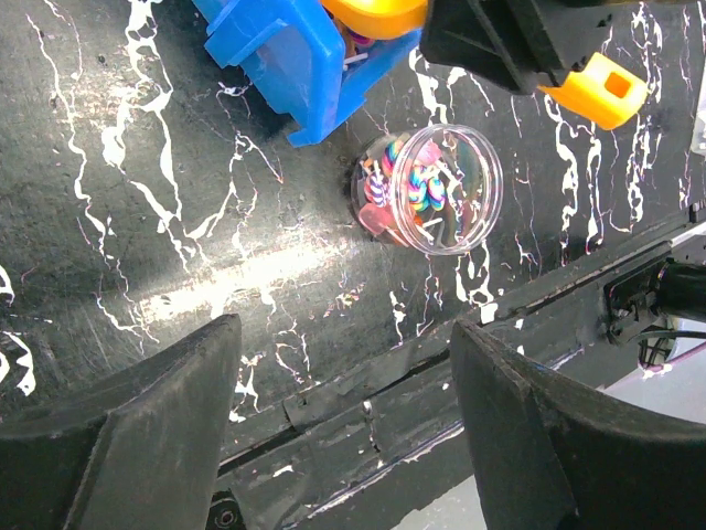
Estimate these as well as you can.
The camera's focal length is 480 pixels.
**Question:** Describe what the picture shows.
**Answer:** A clear round jar of small colorful items sits on a black surface with white marbled veins, with dark gripper fingers in the foreground and a blue plastic object and yellow-orange parts near the top.

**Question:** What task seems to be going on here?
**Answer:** Possibly handling a jar of small items

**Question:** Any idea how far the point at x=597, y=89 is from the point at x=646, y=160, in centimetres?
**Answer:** 36 centimeters

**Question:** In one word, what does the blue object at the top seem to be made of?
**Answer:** Plastic

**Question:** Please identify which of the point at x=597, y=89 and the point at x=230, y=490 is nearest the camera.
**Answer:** the point at x=597, y=89

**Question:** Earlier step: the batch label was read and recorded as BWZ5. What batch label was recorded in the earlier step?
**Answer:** BWZ5

